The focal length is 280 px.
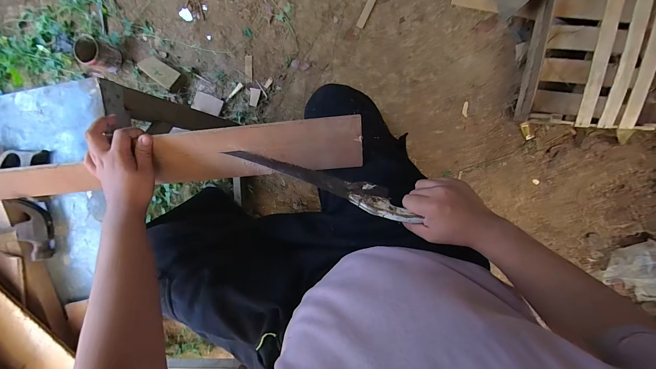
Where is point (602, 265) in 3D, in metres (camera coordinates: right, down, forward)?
(0.921, 0.273, 0.940)

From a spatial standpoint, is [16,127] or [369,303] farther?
[16,127]

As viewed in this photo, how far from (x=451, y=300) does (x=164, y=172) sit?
1.572 ft

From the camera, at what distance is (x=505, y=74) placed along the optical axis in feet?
3.12

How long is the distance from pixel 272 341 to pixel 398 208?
11.96 inches

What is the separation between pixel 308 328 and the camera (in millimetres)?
333

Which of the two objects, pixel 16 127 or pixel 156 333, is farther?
pixel 16 127

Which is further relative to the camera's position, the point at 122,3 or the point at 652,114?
the point at 122,3

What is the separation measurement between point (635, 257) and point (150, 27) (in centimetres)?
188.2

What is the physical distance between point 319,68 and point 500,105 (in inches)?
25.01

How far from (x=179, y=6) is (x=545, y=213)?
151.8 centimetres

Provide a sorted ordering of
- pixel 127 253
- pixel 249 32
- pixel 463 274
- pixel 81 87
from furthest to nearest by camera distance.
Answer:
1. pixel 249 32
2. pixel 81 87
3. pixel 127 253
4. pixel 463 274

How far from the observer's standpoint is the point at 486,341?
0.22m

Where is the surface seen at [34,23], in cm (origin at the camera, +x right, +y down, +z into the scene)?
(-116.5, -63.9, 110.8)

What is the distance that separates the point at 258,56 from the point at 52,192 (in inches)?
29.72

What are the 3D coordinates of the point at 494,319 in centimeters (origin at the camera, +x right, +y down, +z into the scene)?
(14.5, 11.7, 24.4)

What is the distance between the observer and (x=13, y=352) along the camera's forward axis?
0.51 m

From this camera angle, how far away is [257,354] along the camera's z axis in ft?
1.54

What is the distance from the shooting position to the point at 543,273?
36.7 cm

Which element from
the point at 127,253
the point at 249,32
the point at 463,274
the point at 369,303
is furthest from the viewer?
the point at 249,32

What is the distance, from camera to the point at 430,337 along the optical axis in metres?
0.24

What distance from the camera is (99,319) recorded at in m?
0.36

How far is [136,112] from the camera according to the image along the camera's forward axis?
620 millimetres
